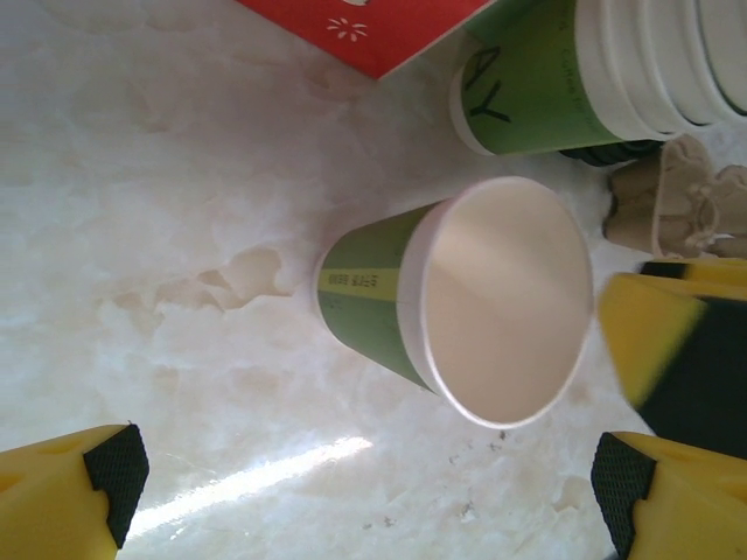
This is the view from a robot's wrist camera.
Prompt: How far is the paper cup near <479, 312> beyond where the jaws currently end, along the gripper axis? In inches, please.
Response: Approx. 4.6in.

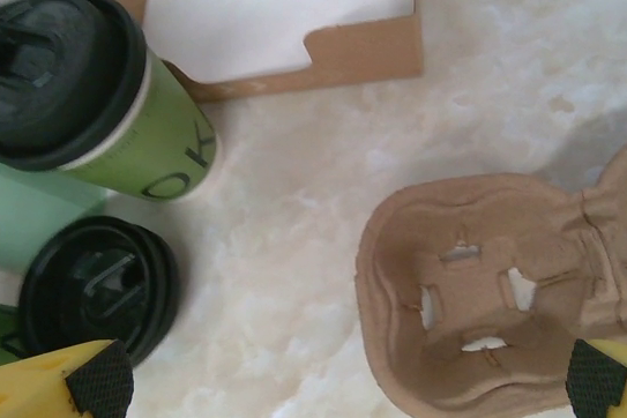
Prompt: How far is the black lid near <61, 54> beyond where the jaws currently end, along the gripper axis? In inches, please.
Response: Approx. 5.0in.

